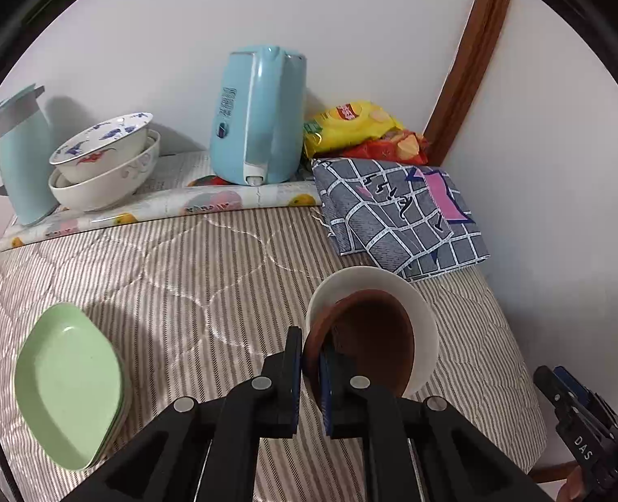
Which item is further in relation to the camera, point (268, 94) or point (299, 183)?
point (299, 183)

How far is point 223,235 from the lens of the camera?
0.967 feet

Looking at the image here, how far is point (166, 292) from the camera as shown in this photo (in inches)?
9.08

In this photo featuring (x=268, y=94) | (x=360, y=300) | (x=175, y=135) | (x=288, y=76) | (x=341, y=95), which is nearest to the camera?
(x=360, y=300)

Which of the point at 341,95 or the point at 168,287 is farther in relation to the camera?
the point at 341,95

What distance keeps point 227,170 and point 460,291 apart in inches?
15.06

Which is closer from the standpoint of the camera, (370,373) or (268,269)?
(370,373)

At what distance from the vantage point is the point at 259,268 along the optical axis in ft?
0.903

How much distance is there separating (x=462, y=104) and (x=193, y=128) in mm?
578

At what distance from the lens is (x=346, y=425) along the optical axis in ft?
0.203

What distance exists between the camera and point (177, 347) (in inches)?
7.77

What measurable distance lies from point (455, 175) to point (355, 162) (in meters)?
0.351

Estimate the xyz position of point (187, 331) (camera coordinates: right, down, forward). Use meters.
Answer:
(-0.116, 0.074, 0.210)

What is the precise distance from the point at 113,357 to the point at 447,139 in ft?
2.325

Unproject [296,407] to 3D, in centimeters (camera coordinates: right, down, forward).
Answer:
(-0.4, 4.9, 6.8)

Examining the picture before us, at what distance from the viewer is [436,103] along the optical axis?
0.472 meters

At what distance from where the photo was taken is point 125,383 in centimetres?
13.4

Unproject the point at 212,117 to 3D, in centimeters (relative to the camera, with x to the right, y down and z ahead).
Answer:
(-17.6, -24.8, 38.8)

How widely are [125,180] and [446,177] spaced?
50.8 centimetres

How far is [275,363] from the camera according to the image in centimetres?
8.9

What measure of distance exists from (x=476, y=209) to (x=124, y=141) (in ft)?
2.151

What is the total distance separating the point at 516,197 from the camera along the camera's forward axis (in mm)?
365

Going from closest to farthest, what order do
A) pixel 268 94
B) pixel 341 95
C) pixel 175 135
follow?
pixel 268 94, pixel 175 135, pixel 341 95
